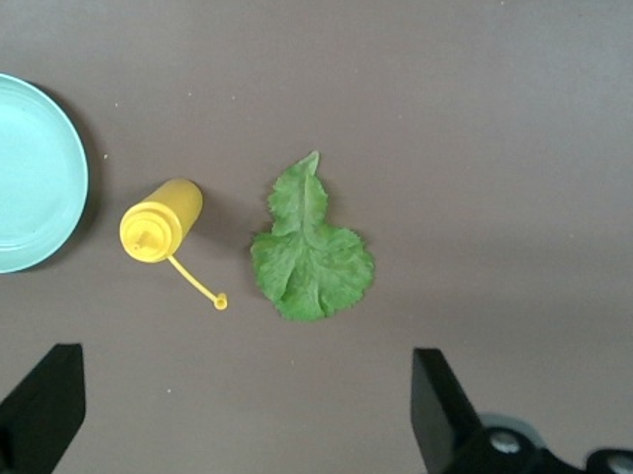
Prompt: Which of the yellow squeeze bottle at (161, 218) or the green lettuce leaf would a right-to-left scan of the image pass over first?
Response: The green lettuce leaf

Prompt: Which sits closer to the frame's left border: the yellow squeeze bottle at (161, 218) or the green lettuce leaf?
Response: The yellow squeeze bottle

